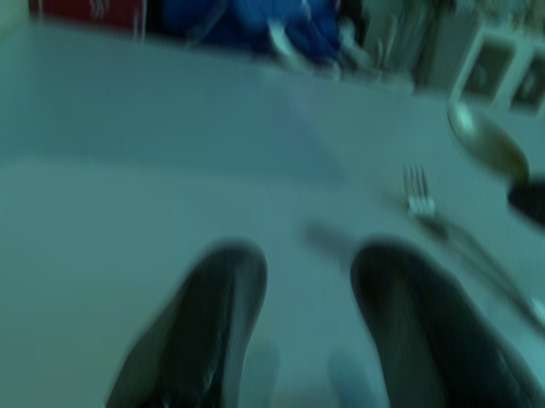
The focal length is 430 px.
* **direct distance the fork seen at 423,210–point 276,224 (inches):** 4
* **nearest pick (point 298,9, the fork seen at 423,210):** fork seen at 423,210
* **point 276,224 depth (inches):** 10
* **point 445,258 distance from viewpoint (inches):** 10
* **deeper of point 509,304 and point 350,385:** point 509,304
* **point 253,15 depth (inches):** 29
